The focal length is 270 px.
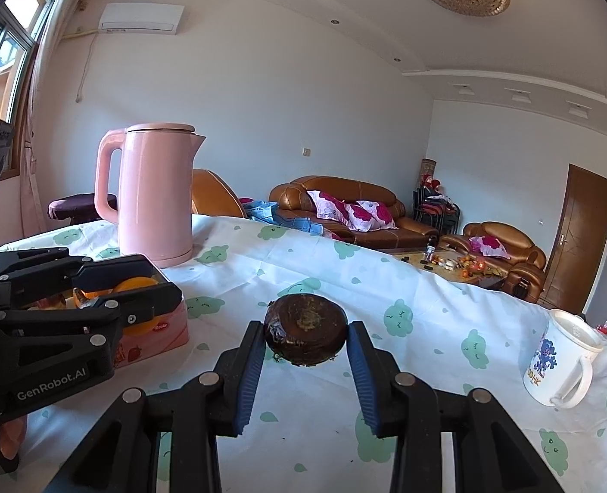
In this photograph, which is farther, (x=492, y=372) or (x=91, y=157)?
(x=91, y=157)

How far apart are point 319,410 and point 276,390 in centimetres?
4.1

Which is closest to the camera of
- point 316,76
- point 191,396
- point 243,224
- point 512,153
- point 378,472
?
point 191,396

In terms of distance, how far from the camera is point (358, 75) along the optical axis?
9.713 ft

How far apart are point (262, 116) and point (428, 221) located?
9.111 ft

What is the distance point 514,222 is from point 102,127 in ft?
16.832

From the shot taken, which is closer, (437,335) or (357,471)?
(357,471)

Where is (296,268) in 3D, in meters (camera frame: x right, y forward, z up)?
(-0.011, 0.410, -0.034)

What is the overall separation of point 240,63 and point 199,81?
1.510 ft

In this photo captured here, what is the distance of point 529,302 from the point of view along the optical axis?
2.074 meters

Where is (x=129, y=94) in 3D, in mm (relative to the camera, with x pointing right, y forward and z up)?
(-1537, 1688, 1380)

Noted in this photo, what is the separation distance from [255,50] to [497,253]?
3579 millimetres

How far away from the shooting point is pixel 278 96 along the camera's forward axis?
251.4cm

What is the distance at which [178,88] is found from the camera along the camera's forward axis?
76.08 inches

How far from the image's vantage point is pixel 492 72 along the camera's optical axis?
2.261m

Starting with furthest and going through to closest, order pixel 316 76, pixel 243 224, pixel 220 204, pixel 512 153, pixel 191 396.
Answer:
pixel 512 153 > pixel 316 76 > pixel 220 204 > pixel 243 224 > pixel 191 396

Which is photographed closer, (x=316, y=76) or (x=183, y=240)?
(x=183, y=240)

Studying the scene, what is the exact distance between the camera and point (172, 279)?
0.347m

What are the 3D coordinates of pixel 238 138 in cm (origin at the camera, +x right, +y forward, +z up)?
(-65.2, 244.1, 108.8)

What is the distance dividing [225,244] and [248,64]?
2598 mm

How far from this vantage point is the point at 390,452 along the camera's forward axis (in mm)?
145

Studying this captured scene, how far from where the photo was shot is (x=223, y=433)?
2.43 inches

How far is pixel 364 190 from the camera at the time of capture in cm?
322.2
